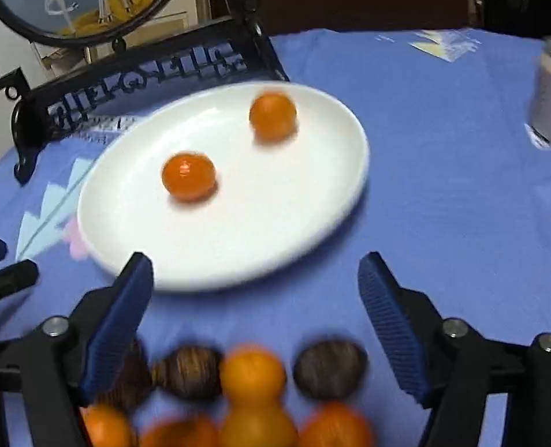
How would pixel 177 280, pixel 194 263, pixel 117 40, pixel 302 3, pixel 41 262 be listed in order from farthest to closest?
pixel 302 3 > pixel 117 40 > pixel 41 262 > pixel 194 263 > pixel 177 280

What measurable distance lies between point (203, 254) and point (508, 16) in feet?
3.271

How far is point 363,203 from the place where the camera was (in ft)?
0.900

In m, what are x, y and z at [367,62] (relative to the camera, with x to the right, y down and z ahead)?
(0.124, -0.208, 0.423)

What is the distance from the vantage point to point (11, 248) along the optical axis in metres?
0.308

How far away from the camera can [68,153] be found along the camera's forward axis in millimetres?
413

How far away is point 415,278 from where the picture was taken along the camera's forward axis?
0.221 meters

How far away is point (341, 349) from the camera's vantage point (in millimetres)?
181

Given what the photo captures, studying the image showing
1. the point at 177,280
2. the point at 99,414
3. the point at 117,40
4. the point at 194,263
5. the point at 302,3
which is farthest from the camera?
the point at 302,3

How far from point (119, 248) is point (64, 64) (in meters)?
1.408

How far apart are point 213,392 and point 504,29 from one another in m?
1.063

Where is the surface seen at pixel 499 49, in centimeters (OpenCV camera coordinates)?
(32.5, -22.8, 38.4)

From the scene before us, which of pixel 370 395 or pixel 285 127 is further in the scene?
pixel 285 127

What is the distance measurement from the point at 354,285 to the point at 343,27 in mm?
1001

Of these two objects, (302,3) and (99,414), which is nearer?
(99,414)

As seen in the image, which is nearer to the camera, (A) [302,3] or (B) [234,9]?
(B) [234,9]

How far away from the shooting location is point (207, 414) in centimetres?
18.6

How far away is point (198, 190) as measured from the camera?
28.0 centimetres

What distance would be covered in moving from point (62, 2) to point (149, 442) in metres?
0.459

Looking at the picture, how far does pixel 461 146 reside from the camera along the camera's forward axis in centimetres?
29.1

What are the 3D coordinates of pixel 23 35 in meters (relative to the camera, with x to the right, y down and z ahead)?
(-0.327, -0.229, 0.322)

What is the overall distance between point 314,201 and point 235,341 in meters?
0.121

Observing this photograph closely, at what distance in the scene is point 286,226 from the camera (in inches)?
10.37
